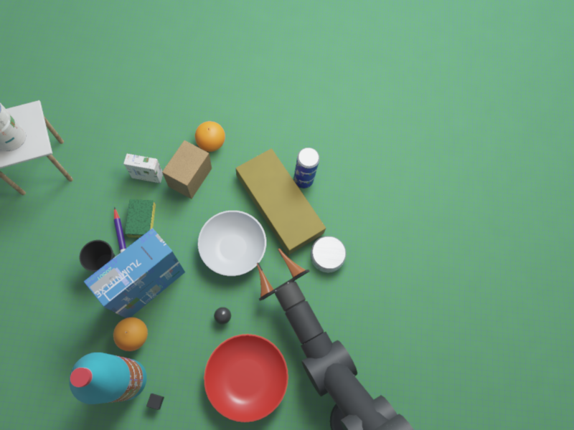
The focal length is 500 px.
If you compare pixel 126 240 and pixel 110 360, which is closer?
pixel 110 360

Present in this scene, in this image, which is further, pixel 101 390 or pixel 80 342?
pixel 80 342

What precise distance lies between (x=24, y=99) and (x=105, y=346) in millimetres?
692

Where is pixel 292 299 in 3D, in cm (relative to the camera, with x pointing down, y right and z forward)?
(18.4, 1.2, 107.8)

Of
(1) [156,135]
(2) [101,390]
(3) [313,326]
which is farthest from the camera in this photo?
(1) [156,135]

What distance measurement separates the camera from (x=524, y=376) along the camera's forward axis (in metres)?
1.158

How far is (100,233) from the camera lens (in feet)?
3.968

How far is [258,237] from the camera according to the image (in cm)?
120.5

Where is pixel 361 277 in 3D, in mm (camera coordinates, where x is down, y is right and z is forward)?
(153, 183, 1212)

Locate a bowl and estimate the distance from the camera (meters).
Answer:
(232, 243), 1.217 meters

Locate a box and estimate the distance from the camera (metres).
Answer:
(143, 168), 1.183 metres

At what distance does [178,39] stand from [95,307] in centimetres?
76.9

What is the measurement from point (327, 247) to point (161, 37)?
2.505 ft

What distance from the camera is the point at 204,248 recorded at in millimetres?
1186

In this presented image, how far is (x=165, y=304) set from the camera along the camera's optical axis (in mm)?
1163

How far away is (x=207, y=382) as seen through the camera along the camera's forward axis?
1082 mm

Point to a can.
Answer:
[306, 167]

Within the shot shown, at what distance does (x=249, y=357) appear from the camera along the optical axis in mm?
1132

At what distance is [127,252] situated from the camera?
3.275 feet

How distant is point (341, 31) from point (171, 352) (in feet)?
3.277

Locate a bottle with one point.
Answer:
[106,378]
